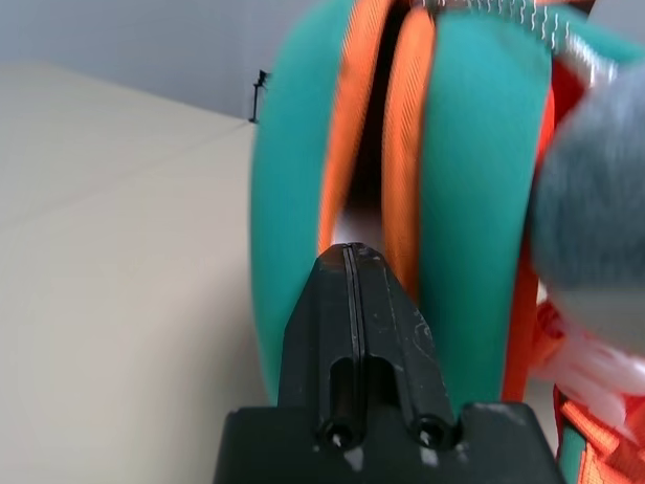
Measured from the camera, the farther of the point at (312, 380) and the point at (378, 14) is the point at (378, 14).
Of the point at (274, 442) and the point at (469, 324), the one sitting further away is the point at (469, 324).
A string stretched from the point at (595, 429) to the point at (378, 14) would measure 15.9 cm.
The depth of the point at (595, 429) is 14.6 cm.
